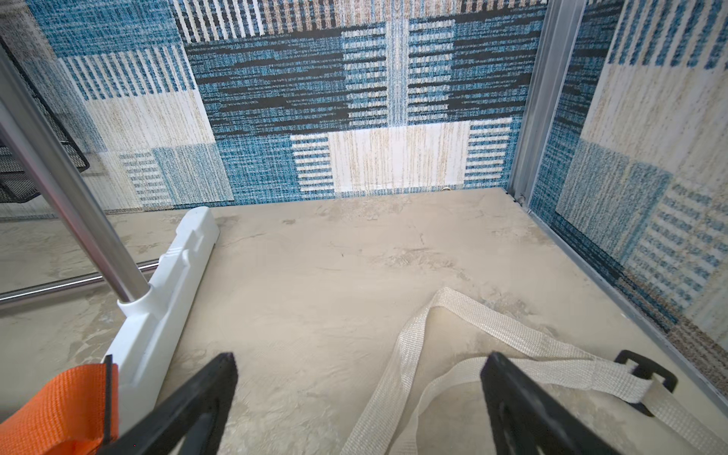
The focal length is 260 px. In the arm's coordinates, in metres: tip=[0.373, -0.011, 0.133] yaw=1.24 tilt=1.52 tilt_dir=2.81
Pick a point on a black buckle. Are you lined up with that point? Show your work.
Black buckle: pixel (648, 367)
Where the gripper would land if it went straight down: below the picture
Offset right in the picture ~ 0.186 m
Offset up in the picture ~ 0.048 m
Picture right, in the arm's axes = (cos(yaw), sin(yaw)) = (cos(1.24), sin(1.24)) = (0.325, 0.946)
Picture up, in the arm's axes = (-sin(yaw), cos(yaw)) = (-0.946, 0.325)
Move = offset right * picture right + offset up * picture up = 0.186 * (0.325, 0.946) + 0.048 * (-0.946, 0.325) = (0.015, 0.192) m
Goal = tip + move = (0.373, -0.011) + (0.015, 0.192) = (0.388, 0.181) m
Distance to move = sqrt(0.015**2 + 0.192**2) = 0.193 m
Lined up (within 0.02 m)? 0.193 >= 0.02, so no
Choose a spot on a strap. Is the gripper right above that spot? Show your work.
Strap: pixel (572, 368)
Where the gripper would land if it went straight down: below the picture
Offset right in the picture ~ 0.159 m
Offset up in the picture ~ 0.067 m
Picture right, in the arm's axes = (cos(yaw), sin(yaw)) = (cos(1.24), sin(1.24)) = (0.325, 0.946)
Picture up, in the arm's axes = (-sin(yaw), cos(yaw)) = (-0.946, 0.325)
Move = offset right * picture right + offset up * picture up = 0.159 * (0.325, 0.946) + 0.067 * (-0.946, 0.325) = (-0.012, 0.172) m
Goal = tip + move = (0.373, -0.011) + (-0.012, 0.172) = (0.361, 0.161) m
Distance to move = sqrt((-0.012)**2 + 0.172**2) = 0.172 m
Lined up (within 0.02 m)? 0.172 >= 0.02, so no
